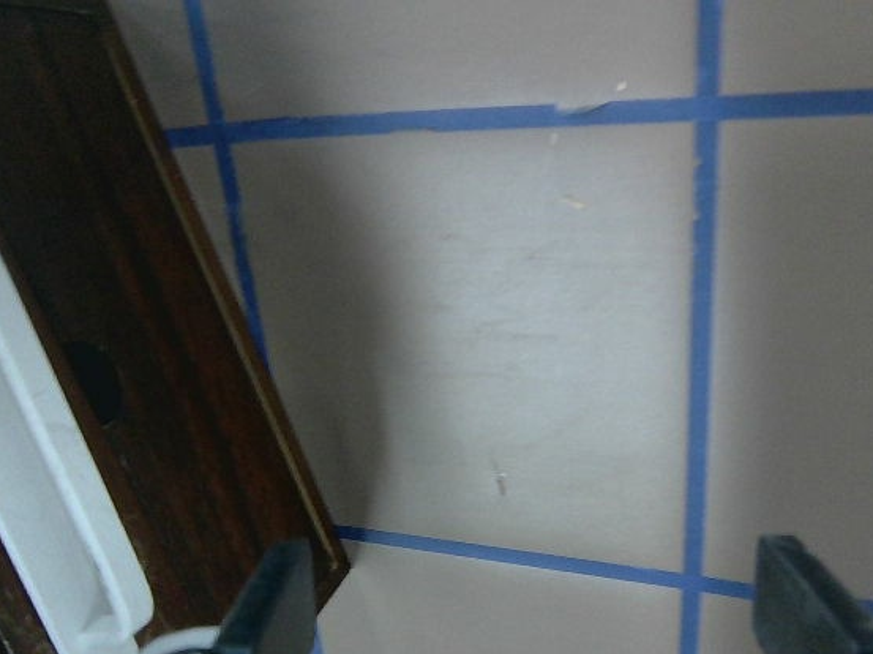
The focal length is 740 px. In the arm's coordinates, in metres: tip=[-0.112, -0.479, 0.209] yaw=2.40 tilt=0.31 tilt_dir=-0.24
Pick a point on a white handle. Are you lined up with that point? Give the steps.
White handle: pixel (26, 454)
Where the gripper would land: (630, 312)
Offset right in the picture ~ -0.187 m
Offset up in the picture ~ -0.018 m
Picture right, in the arm's axes = (cos(yaw), sin(yaw)) = (cos(2.40), sin(2.40)) = (-0.737, 0.675)
Picture up, in the arm's axes = (-sin(yaw), cos(yaw)) = (-0.675, -0.737)
Move = offset right * picture right + offset up * picture up = -0.187 * (-0.737, 0.675) + (-0.018) * (-0.675, -0.737) = (0.150, -0.113) m
New position = tip + move = (-0.112, -0.479) + (0.150, -0.113) = (0.038, -0.592) m
Distance to move = sqrt(0.150**2 + (-0.113)**2) = 0.188 m
Lined up (within 0.02 m)? 0.188 >= 0.02, so no
